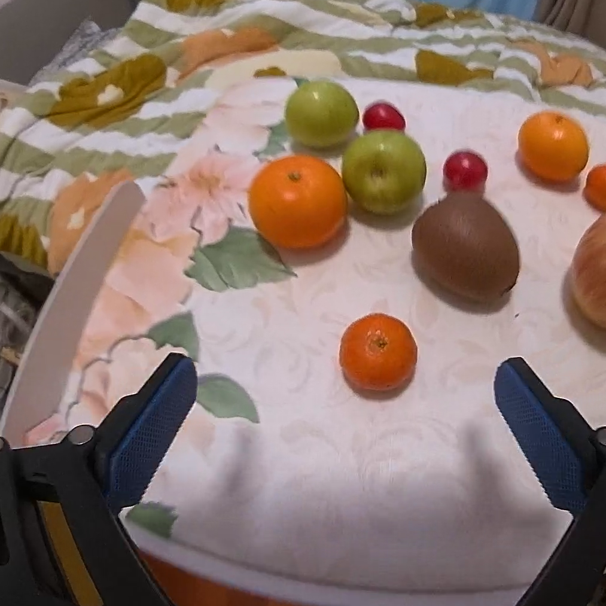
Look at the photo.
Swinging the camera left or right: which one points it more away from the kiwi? Left
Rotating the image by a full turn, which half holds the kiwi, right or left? Right
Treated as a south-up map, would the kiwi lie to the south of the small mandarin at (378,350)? Yes
